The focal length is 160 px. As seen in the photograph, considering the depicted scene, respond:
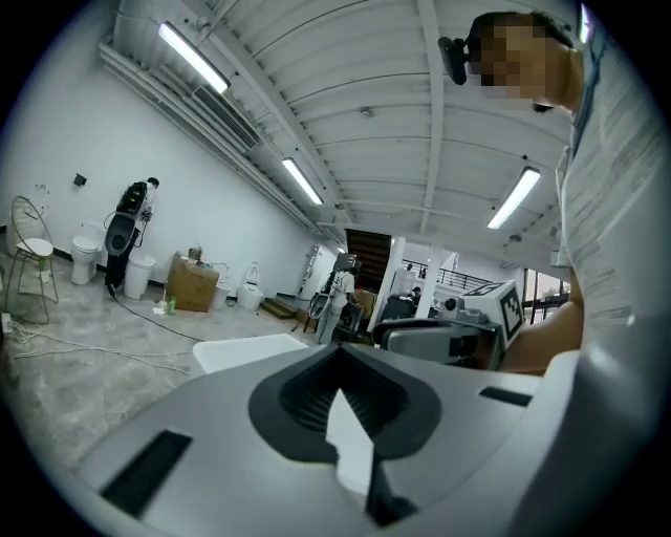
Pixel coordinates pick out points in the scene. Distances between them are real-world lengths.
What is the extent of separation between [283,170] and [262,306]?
340.8cm

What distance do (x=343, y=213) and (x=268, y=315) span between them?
10.256ft

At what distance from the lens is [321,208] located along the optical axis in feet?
13.876

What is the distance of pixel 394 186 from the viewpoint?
8.477 ft

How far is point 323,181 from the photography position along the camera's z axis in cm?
281.6

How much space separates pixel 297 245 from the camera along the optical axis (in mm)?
5137

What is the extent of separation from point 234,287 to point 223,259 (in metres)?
0.770

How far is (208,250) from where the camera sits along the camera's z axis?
2.723m

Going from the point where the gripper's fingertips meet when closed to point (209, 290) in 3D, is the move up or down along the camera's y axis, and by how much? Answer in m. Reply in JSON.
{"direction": "down", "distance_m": 0.332}

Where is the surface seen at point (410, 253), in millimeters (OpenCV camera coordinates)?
(4437, -822, 8887)

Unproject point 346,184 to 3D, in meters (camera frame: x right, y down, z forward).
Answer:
(0.219, -1.683, 2.991)

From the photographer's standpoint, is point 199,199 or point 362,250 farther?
point 362,250

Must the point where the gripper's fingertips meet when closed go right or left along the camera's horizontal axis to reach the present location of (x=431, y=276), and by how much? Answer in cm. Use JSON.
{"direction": "right", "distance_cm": 203.2}

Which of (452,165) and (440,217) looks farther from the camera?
(440,217)

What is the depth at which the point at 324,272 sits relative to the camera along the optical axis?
6.228 m

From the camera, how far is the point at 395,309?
3.525m

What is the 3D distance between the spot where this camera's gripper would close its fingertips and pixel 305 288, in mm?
5643

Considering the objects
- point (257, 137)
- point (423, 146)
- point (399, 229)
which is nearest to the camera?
point (423, 146)

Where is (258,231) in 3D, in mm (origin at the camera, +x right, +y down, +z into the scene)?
(-1954, -910, 3737)

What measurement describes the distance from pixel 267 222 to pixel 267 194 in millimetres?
737

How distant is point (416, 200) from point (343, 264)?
7.751ft

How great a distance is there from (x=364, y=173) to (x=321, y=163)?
2.564 feet

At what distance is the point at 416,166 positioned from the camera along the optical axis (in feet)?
6.481

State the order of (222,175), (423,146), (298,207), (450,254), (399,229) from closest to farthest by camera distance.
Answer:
(423,146) → (222,175) → (399,229) → (298,207) → (450,254)

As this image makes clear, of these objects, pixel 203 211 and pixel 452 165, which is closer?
pixel 452 165

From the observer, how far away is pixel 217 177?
249.8 centimetres

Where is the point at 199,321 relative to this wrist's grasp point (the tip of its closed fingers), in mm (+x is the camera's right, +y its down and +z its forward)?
(-2077, 776, 1803)
